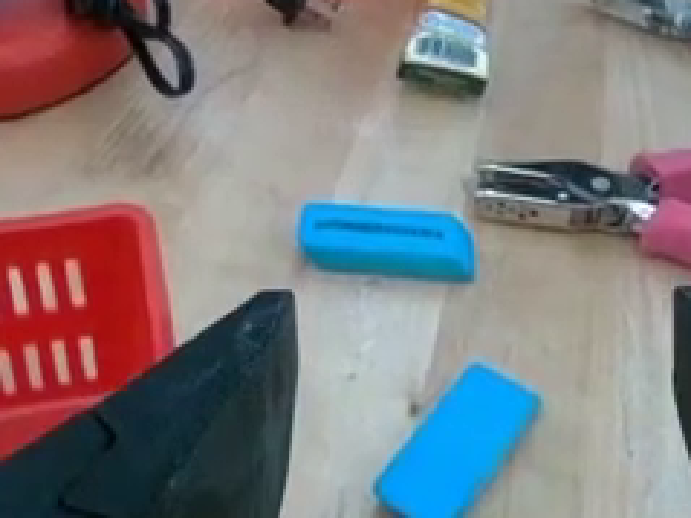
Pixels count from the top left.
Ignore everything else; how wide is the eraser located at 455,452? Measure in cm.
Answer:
2.4
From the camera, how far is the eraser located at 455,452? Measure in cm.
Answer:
25.1
